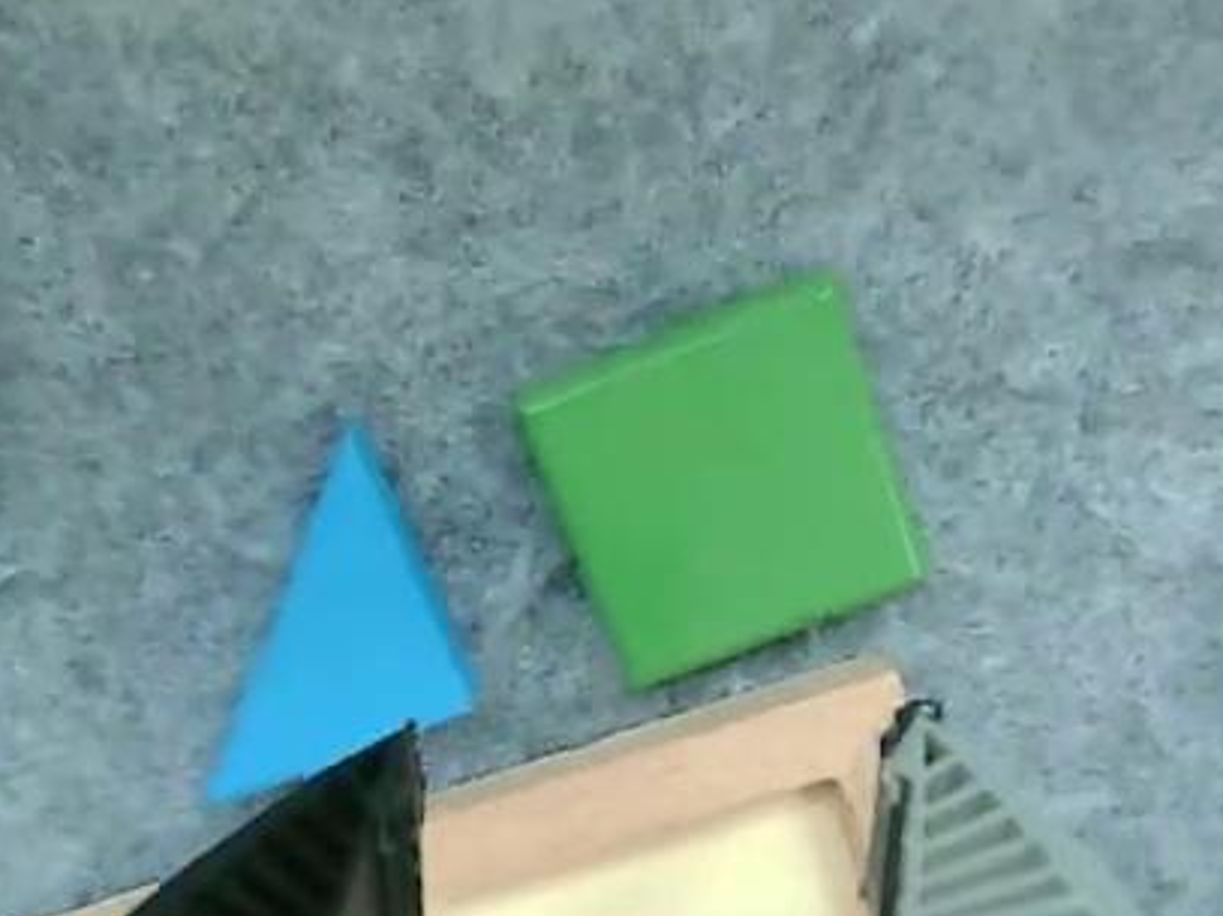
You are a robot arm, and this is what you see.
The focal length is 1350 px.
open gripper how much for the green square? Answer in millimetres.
Approximately 34 millimeters
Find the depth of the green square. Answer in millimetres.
Approximately 144 millimeters
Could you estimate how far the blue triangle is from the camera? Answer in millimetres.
Approximately 151 millimeters
